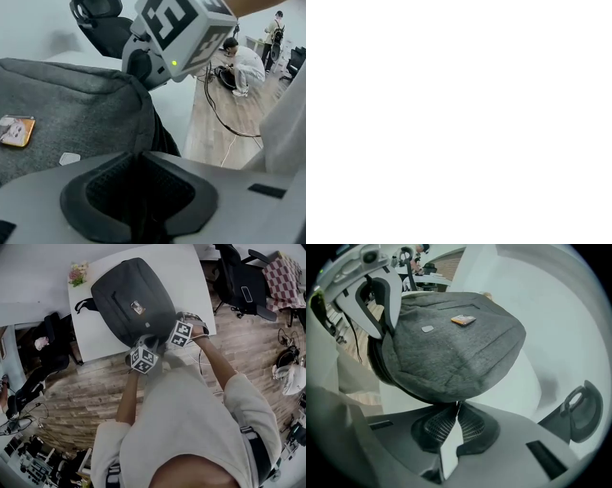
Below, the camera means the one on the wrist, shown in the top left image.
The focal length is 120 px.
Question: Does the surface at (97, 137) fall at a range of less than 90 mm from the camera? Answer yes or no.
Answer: no

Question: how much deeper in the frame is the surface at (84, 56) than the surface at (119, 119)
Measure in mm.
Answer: 260

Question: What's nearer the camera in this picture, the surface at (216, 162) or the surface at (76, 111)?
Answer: surface at (76, 111)

